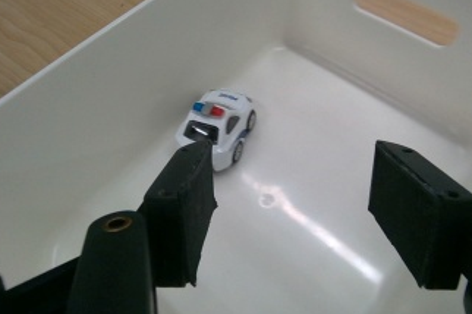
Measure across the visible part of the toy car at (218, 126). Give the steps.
Real span: about 4.3 cm
Edge pixels: (191, 110), (245, 142)
Span in pixels = sqrt((245 - 191)^2 + (142 - 110)^2) = 63 px
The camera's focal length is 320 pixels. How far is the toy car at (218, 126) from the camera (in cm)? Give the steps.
Distance = focal length * real span / span in pixels = 320 * 4.3 / 63 = 21.8 cm
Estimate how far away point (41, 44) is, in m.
0.30
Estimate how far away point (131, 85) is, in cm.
19.1
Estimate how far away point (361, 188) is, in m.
0.21
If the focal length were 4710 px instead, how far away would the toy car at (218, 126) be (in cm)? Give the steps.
Distance = focal length * real span / span in pixels = 4710 * 4.3 / 63 = 321.5 cm
